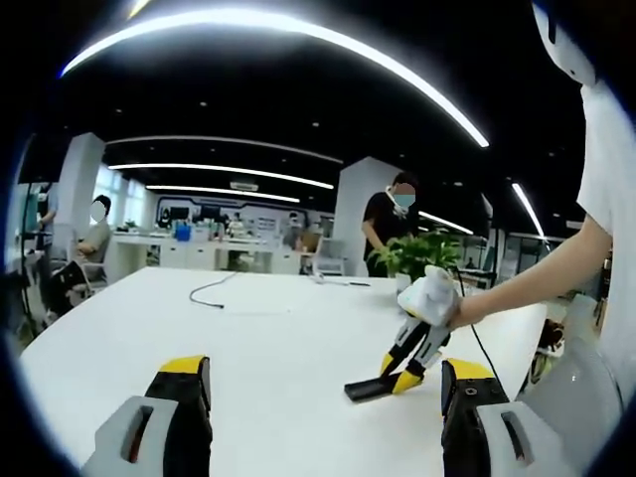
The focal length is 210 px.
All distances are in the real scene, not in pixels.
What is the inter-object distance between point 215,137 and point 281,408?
401.4 centimetres

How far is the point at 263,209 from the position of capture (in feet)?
16.14

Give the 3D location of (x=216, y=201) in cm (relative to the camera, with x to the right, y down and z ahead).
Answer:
(-284.0, -139.6, 458.1)

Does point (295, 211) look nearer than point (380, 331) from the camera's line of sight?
No

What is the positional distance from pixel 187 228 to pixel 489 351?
11.078ft

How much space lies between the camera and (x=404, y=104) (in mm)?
1819

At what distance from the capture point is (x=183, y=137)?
2.67m

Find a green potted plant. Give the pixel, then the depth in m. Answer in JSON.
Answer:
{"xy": [422, 253], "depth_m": 0.728}

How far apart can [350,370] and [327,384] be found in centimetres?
6.4

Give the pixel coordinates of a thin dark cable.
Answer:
[191, 297]

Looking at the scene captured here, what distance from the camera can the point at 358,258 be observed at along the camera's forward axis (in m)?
3.18

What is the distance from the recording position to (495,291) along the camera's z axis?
241 mm

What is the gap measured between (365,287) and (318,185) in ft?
14.30

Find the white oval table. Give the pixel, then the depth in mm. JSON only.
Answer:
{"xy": [268, 338], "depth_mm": 433}

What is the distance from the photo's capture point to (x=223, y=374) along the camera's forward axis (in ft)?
0.90

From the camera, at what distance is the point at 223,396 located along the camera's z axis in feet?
0.74

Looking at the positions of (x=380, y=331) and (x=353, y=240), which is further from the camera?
(x=353, y=240)

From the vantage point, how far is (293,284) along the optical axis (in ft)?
3.17

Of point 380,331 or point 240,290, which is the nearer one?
point 380,331

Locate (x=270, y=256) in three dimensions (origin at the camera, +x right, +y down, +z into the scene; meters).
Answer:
(-0.771, -0.003, 2.676)
